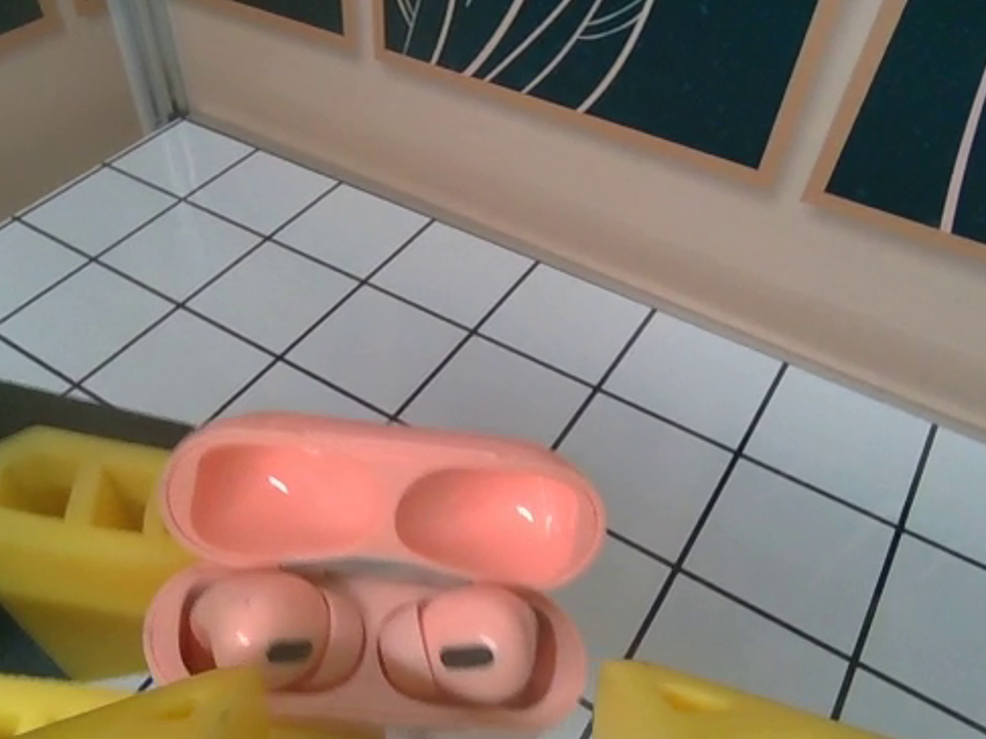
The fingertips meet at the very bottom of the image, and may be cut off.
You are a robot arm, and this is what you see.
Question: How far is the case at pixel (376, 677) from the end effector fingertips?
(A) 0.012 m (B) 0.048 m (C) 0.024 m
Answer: A

